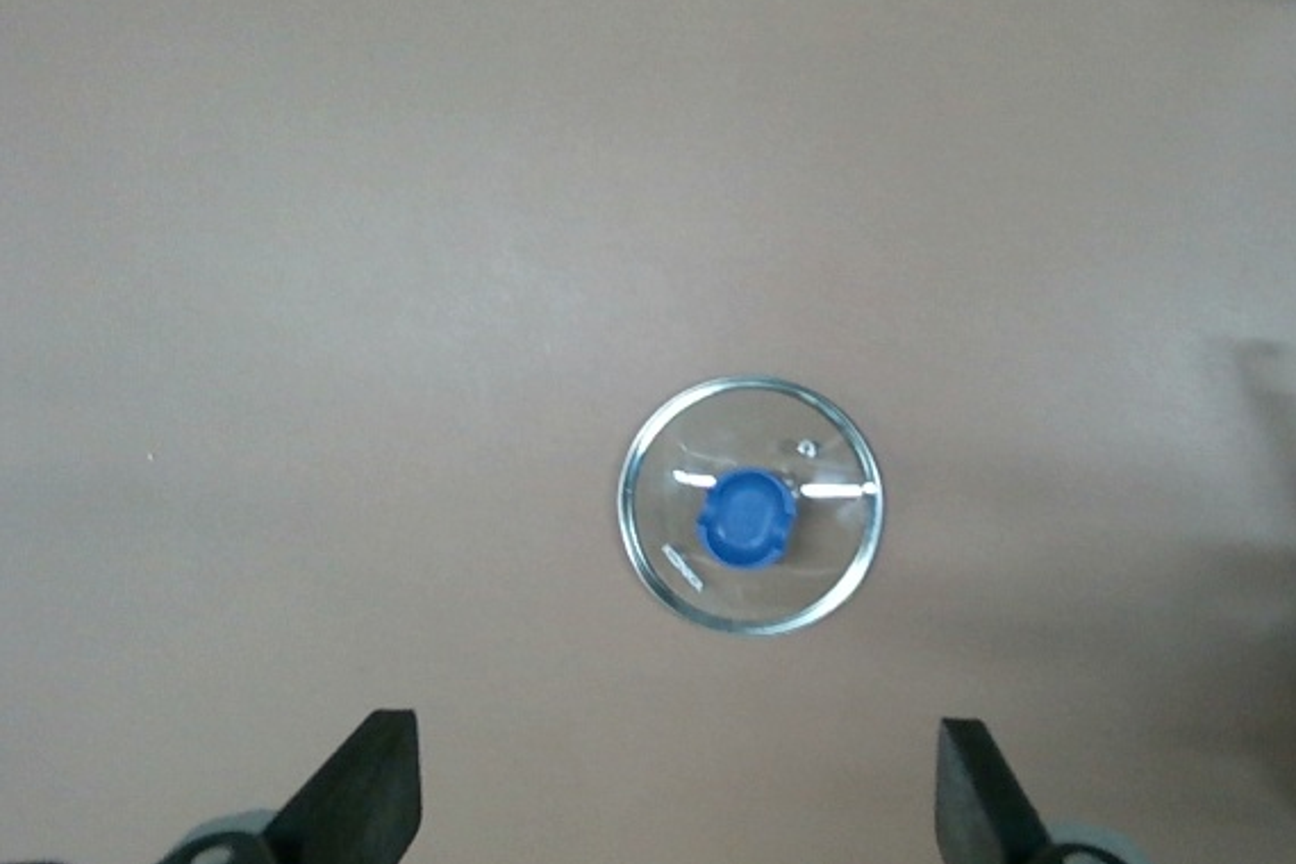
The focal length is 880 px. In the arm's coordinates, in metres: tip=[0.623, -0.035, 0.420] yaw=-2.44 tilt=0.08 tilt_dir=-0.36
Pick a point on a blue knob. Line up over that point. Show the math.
Blue knob: pixel (751, 510)
Going straight down, the gripper lands at: (742, 527)
Gap right in the picture: about 0.005 m
Gap up in the picture: about 0.010 m
Picture right, in the arm's axes = (cos(yaw), sin(yaw)) = (cos(-2.44), sin(-2.44)) = (-0.764, -0.645)
Picture up, in the arm's axes = (-sin(yaw), cos(yaw)) = (0.645, -0.764)
Move = gap right * picture right + gap up * picture up = 0.005 * (-0.764, -0.645) + 0.010 * (0.645, -0.764) = (0.003, -0.011) m
New position = tip + move = (0.623, -0.035) + (0.003, -0.011) = (0.626, -0.046) m
Distance to move = sqrt(0.003^2 + (-0.011)^2) = 0.011 m
Already lined up (within 0.02 m)? 0.011 < 0.02, so yes
